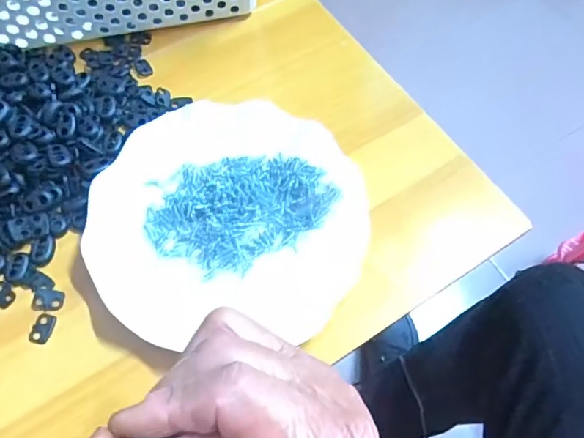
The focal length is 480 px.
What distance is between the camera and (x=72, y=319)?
0.313 m

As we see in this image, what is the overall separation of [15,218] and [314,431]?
279mm

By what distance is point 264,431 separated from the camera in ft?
0.471

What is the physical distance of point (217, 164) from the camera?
0.359 meters

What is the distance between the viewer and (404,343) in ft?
2.510

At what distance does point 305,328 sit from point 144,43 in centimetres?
28.8

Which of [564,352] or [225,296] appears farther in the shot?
[564,352]

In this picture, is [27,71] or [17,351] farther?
[27,71]

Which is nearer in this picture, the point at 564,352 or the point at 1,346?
the point at 1,346

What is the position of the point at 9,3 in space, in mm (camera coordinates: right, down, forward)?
(-215, -164, 364)

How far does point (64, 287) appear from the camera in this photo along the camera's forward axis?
321mm

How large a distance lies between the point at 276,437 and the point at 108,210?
231 mm

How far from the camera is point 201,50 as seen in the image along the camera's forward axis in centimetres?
42.0

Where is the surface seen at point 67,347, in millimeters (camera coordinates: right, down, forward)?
(-142, 82, 305)

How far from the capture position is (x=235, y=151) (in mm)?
360

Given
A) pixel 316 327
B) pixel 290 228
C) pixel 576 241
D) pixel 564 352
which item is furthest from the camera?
pixel 576 241

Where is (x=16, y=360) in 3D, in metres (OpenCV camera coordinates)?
(-0.172, 0.089, 0.300)

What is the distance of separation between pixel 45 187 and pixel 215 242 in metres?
0.126

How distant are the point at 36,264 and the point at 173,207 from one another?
9.8 centimetres

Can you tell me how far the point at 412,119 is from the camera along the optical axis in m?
0.388

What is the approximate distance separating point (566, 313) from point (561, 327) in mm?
11

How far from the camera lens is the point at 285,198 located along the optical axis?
343 millimetres

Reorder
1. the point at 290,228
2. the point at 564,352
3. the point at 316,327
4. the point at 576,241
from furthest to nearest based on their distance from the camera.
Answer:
1. the point at 576,241
2. the point at 564,352
3. the point at 290,228
4. the point at 316,327
